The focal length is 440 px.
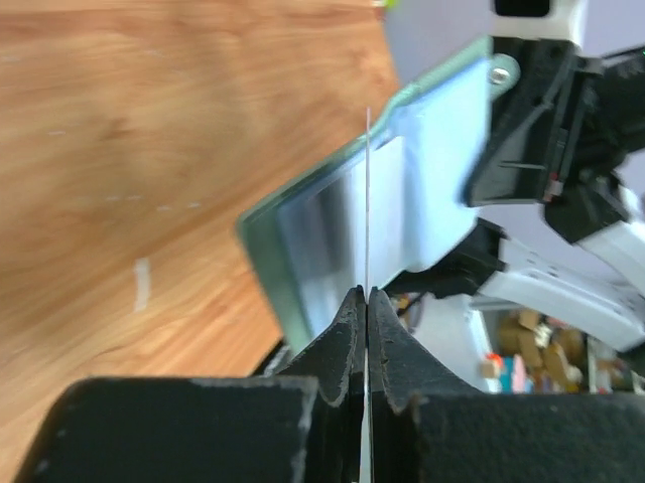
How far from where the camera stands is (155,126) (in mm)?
316

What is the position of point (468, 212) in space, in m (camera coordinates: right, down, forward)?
(0.084, -0.017, 0.243)

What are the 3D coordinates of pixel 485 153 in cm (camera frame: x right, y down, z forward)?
(9.1, -4.9, 23.5)

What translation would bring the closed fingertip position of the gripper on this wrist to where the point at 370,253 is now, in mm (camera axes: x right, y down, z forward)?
(7, -13, 55)

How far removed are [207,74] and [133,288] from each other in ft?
0.594

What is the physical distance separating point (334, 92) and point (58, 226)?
1.163 feet

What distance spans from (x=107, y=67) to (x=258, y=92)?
14.4 cm

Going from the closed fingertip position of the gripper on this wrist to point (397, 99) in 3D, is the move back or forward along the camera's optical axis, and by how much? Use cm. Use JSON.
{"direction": "forward", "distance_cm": 3.0}

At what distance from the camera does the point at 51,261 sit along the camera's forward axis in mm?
252

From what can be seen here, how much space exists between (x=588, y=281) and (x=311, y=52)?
41.1 centimetres

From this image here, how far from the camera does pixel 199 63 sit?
35.6 cm

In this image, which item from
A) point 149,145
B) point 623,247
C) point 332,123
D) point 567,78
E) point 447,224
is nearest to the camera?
point 447,224

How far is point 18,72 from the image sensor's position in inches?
9.89

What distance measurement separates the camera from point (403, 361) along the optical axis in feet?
0.277

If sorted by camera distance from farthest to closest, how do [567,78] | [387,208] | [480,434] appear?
[567,78] → [387,208] → [480,434]

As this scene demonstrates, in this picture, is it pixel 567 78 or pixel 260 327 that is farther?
pixel 260 327

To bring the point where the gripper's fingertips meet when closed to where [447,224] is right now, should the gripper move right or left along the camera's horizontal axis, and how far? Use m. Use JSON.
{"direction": "right", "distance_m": 0.052}

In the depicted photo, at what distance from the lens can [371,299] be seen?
0.129 meters

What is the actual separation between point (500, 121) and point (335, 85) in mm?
321

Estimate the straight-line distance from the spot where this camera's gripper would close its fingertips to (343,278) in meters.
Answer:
0.043

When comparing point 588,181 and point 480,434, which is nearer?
point 480,434

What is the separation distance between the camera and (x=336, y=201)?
165 mm

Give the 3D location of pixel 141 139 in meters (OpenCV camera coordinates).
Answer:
(-0.120, -0.068, 0.306)

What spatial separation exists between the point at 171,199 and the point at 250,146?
0.329 ft

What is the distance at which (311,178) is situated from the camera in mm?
156

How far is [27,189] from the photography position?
9.72 inches
